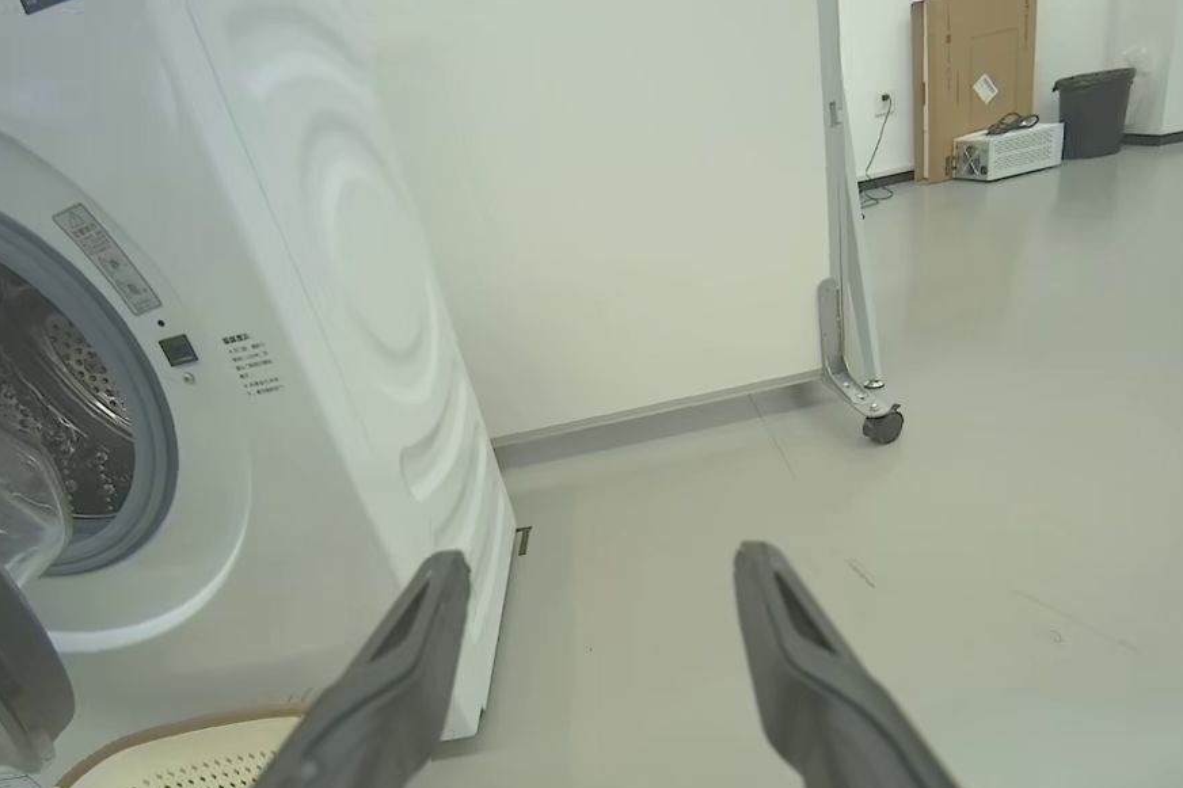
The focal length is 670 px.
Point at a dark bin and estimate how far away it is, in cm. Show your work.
Location: (1090, 92)
Opposite edges: (1061, 118), (1127, 110)
Span in pixels = √((1127 − 1061)² + (118 − 110)²) = 66 px
Actual span ≈ 26.2 cm
Depth = focal length × actual span / span in pixels = 670 × 26.2 / 66 = 266.0 cm
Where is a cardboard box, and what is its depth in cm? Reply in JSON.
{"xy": [951, 42], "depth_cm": 227.9}
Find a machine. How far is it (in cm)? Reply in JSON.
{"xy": [78, 212], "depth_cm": 42.7}
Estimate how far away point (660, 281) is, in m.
1.06
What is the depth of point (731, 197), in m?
1.01
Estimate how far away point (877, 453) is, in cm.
99.7
